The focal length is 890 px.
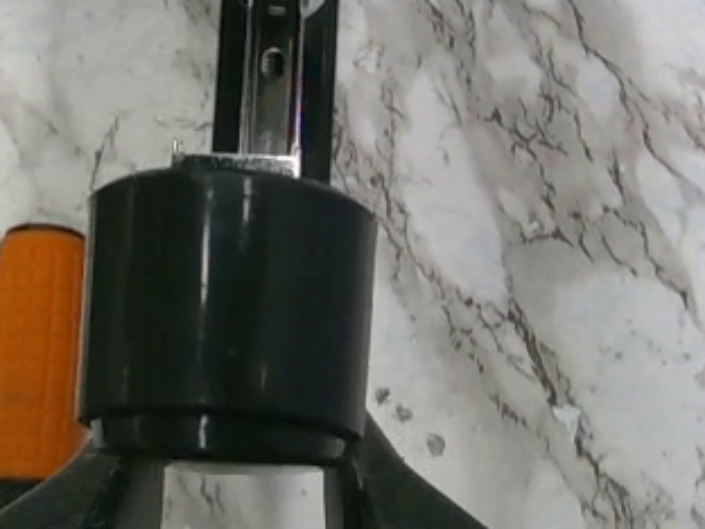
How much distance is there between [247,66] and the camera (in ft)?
0.80

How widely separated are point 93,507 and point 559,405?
175mm

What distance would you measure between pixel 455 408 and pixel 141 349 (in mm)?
142

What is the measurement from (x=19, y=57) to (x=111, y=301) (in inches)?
6.97

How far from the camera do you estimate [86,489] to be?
0.10 m

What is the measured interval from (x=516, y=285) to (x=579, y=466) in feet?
0.17

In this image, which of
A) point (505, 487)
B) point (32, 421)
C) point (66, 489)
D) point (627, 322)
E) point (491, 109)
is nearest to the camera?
point (66, 489)

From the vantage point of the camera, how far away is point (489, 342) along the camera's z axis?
0.819 feet

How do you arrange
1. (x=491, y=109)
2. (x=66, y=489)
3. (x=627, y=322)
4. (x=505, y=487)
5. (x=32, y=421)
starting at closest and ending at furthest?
(x=66, y=489) → (x=32, y=421) → (x=505, y=487) → (x=627, y=322) → (x=491, y=109)

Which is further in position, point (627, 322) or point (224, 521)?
point (627, 322)

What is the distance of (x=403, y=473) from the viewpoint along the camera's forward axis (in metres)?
0.10

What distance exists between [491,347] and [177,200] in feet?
0.50

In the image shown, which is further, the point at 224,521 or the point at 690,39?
the point at 690,39

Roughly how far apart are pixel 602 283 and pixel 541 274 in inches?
0.71

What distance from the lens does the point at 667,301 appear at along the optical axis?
26.1 centimetres

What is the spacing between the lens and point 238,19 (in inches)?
9.95

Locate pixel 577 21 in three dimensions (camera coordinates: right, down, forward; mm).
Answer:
(72, -78, 294)

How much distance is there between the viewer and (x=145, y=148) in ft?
0.85

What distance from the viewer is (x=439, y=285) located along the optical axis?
25.4 centimetres

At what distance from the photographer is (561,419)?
244 mm

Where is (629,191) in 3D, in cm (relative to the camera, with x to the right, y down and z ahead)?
(8.3, -2.2, 27.3)

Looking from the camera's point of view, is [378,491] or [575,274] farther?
[575,274]

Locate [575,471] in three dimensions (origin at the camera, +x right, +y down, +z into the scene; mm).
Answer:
(59, 55, 239)
